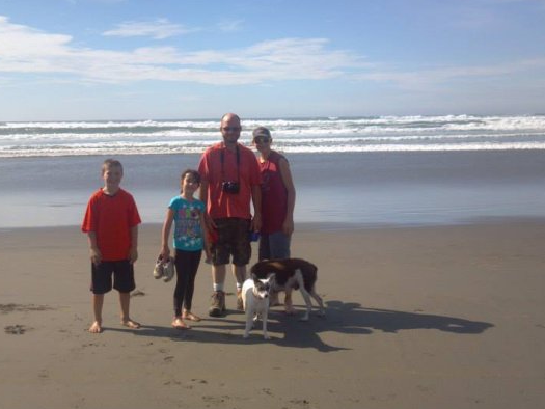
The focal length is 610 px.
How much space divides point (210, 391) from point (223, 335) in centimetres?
111

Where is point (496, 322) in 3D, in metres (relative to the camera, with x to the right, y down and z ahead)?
(1.85, 0.97, 5.10)

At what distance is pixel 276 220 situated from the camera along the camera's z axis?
18.3 feet

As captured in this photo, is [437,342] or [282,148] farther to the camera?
[282,148]

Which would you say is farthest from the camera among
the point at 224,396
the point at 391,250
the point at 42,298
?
the point at 391,250

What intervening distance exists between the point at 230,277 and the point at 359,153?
1697 cm

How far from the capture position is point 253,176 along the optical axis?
5396mm

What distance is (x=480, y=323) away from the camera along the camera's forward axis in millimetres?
5091

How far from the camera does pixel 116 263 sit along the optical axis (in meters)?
5.08

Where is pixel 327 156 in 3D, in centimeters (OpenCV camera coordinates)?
(201, -177, 2249)

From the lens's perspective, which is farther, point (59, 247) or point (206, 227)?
point (59, 247)

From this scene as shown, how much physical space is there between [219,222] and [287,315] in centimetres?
103

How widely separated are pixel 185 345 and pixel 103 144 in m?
26.6

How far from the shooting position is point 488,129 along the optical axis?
37460 millimetres

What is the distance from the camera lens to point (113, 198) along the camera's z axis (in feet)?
16.4

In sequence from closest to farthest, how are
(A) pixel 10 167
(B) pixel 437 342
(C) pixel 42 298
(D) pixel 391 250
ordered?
(B) pixel 437 342, (C) pixel 42 298, (D) pixel 391 250, (A) pixel 10 167

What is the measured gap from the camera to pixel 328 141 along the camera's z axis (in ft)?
98.5

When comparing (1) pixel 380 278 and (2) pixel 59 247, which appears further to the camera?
(2) pixel 59 247

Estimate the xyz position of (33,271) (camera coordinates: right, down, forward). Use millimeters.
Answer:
(-2745, 770, 6966)

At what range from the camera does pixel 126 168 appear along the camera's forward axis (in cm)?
1886

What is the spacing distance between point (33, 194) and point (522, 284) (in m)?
11.0

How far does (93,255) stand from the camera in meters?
4.96

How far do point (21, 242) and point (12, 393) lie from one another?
5.32m
